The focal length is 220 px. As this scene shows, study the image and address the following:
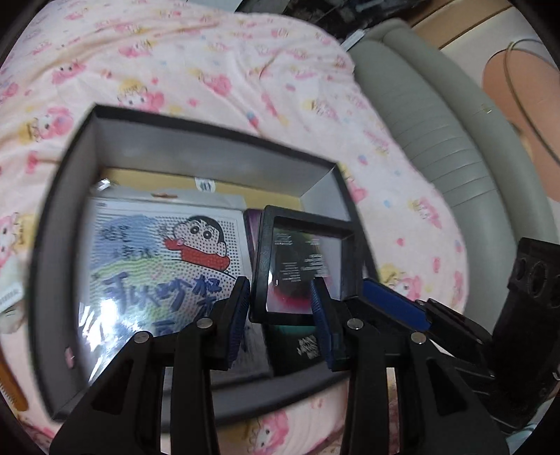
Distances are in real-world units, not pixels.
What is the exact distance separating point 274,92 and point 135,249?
1.375 feet

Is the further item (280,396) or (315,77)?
(315,77)

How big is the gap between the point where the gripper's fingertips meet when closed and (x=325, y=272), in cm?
3.2

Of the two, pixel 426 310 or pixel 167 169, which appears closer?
pixel 426 310

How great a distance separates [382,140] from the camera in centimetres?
49.6

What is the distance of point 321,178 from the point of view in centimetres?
29.0

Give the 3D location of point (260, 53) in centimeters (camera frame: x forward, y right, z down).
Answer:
(46.9, -5.1, -51.0)

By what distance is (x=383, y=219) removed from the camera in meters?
0.353

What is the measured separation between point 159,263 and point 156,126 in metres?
0.124

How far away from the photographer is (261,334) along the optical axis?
0.185 m

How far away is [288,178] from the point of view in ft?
0.909

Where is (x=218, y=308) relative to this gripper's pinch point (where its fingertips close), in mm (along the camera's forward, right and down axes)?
(-40, -27, 1)

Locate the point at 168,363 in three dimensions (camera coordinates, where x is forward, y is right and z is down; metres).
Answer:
(0.061, -0.041, 0.050)

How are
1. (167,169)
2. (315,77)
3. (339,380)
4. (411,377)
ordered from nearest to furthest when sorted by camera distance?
(411,377) < (339,380) < (167,169) < (315,77)

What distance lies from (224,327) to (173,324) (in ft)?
0.340

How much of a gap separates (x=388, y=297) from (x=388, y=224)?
0.882 ft

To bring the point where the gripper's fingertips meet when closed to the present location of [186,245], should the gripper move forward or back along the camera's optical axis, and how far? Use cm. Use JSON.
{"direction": "forward", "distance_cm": 5.2}

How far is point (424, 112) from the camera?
0.581 metres

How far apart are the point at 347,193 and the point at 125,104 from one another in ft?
1.132

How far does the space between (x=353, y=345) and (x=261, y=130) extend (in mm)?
352

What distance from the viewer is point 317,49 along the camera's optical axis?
0.619 metres

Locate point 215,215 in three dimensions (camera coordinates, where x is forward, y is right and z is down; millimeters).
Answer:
(212, -64, -14)

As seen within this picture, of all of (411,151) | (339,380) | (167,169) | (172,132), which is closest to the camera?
(339,380)

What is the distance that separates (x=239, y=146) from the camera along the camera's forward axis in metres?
0.210

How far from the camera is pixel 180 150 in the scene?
0.194 meters

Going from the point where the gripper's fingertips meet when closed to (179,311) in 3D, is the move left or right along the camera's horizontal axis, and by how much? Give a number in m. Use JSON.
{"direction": "left", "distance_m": 0.081}

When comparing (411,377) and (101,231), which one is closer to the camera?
(411,377)
